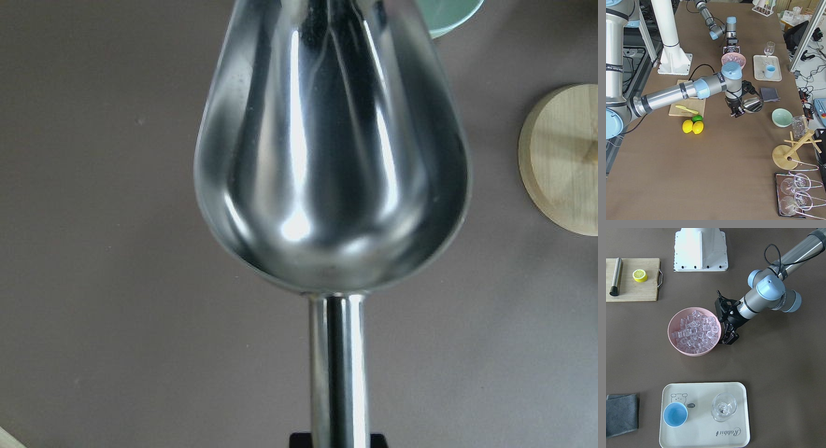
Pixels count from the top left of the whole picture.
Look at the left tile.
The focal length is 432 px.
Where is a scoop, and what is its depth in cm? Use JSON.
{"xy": [332, 140], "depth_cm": 14.2}
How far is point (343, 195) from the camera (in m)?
0.139
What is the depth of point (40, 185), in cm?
37.8
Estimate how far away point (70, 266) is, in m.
0.373
